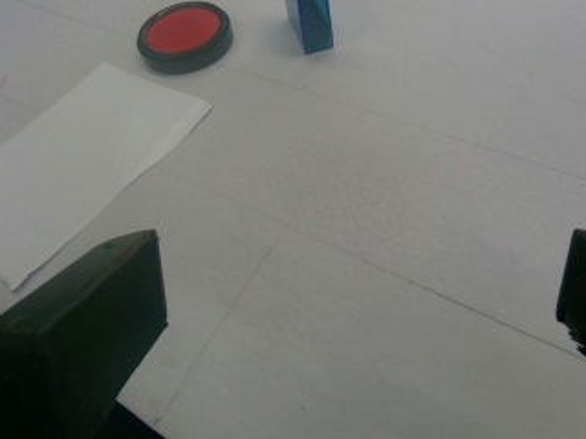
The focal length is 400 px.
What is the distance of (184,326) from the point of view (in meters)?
0.19

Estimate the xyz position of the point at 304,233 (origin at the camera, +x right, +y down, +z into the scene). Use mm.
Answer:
(7, 7, 207)

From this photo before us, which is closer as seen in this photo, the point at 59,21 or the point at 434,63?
the point at 434,63

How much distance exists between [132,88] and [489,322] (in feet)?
0.89

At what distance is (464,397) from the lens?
6.11 inches

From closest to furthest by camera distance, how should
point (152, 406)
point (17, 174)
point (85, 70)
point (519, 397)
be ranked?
point (519, 397) → point (152, 406) → point (17, 174) → point (85, 70)

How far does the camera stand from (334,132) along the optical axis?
0.780ft

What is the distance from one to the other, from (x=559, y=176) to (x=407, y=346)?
0.12 m

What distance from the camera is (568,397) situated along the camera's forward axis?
5.82 inches

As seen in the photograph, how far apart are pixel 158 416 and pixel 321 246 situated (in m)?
0.10

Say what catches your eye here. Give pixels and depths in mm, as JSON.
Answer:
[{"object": "paper", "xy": [74, 169], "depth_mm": 258}, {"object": "stamp", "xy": [308, 22], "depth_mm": 261}]

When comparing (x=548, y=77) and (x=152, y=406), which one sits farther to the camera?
(x=548, y=77)

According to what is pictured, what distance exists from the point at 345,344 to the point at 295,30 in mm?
222

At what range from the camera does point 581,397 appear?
0.15 metres

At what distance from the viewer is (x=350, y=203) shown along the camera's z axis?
211 mm

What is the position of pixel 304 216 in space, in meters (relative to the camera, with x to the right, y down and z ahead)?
(0.007, -0.001, 0.212)

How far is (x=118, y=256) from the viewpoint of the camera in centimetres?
7.6

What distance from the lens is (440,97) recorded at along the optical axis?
0.24 meters
